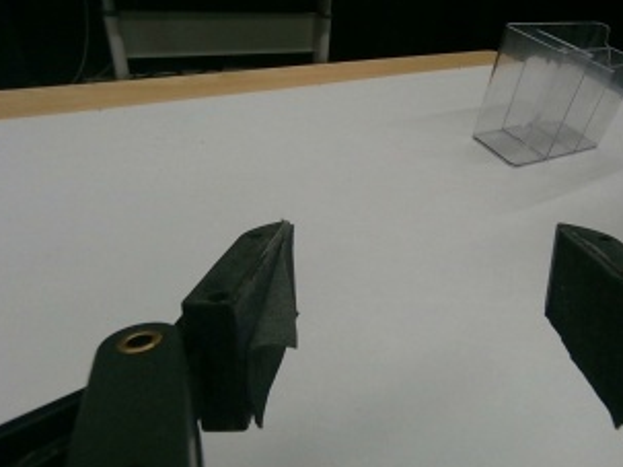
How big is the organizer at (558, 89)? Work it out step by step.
Real size ~ 13.6 cm
Edge pixels: (535, 162), (580, 23)
Apparent size = sqrt((580 - 535)**2 + (162 - 23)**2) = 146 px
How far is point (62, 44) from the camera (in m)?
1.451
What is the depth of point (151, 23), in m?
1.443
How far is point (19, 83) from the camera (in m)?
1.303
